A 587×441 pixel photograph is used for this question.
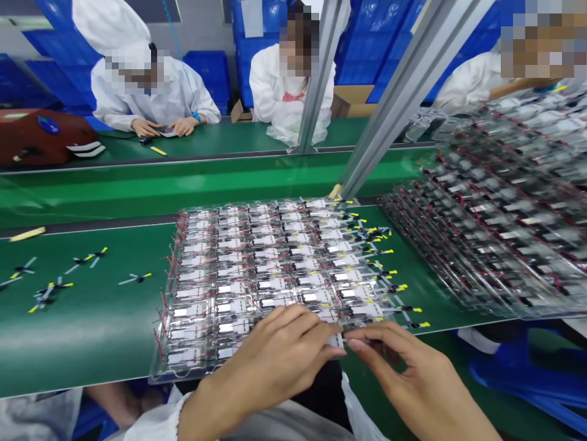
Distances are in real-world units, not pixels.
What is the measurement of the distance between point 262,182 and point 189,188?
1.391 feet

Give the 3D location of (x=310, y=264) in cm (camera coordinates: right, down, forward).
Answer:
(2.5, 9.2, 31.1)

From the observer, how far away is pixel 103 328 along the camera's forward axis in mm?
278

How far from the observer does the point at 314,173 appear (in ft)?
3.31

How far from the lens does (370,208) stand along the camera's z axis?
1.748 feet

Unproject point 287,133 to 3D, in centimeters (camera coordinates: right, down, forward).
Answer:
(-2.6, -42.3, 72.4)

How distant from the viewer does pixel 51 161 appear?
0.50 meters

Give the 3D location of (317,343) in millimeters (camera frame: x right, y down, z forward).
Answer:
(22, 157, 188)

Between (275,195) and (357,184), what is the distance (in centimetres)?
56.5

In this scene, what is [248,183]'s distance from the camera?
1.14 m

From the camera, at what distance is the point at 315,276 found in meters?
0.30

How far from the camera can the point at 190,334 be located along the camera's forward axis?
0.725 ft

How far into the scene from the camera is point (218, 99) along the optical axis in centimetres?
264.9

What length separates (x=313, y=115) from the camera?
578mm

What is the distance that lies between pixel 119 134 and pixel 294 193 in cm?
79.0
